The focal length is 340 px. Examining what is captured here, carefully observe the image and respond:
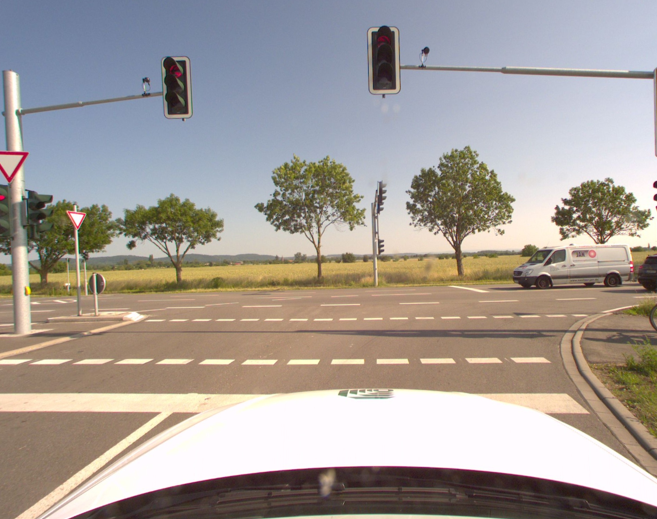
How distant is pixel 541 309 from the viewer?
31.3ft

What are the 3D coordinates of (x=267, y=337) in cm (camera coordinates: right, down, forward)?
(-125, 162, 727)

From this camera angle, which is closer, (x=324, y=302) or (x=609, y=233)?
(x=324, y=302)

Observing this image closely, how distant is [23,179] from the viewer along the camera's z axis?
877cm

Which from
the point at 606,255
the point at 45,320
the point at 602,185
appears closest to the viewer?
the point at 45,320

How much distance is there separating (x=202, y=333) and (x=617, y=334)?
28.4 ft

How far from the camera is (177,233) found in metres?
39.4

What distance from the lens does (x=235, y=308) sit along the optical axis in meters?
12.7

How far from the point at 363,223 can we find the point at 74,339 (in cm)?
2918

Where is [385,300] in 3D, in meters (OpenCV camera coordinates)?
(2.39, 1.67, 13.80)

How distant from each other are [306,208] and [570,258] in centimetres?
2248

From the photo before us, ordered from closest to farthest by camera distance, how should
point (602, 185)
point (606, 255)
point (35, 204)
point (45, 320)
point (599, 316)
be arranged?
point (599, 316) → point (35, 204) → point (45, 320) → point (606, 255) → point (602, 185)

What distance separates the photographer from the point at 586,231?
110 ft

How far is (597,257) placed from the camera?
1638 centimetres

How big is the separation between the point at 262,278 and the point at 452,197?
22.6m

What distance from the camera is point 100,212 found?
132ft

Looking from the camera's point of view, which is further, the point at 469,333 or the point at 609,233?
the point at 609,233

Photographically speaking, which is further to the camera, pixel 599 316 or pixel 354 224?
pixel 354 224

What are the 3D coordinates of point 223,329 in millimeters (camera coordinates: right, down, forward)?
(-2461, 1646, 8329)

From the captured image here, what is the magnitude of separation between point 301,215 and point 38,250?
88.8 feet

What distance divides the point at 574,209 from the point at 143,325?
125 feet

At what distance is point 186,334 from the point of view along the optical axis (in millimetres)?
7896

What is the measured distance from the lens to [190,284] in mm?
35224
